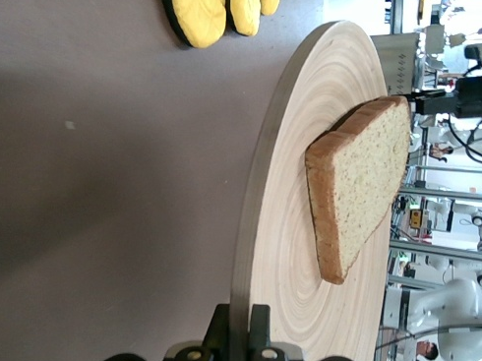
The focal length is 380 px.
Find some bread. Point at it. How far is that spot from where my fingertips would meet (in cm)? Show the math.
Where the fingertips would meet: at (240, 341), depth ~ 16.4 cm
Bread: at (356, 163), depth ~ 26.1 cm
Ahead = object depth - fingertip depth = 26.1 - 16.4 = 9.7 cm
Right of the fingertips ~ 7.3 cm
Down from the fingertips ~ -8.5 cm
Total distance = sqrt(ahead**2 + right**2 + down**2) = sqrt(9.7**2 + 7.3**2 + (-8.5)**2) = 14.8 cm
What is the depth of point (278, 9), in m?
0.575
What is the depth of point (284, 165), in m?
0.211
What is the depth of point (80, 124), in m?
0.277
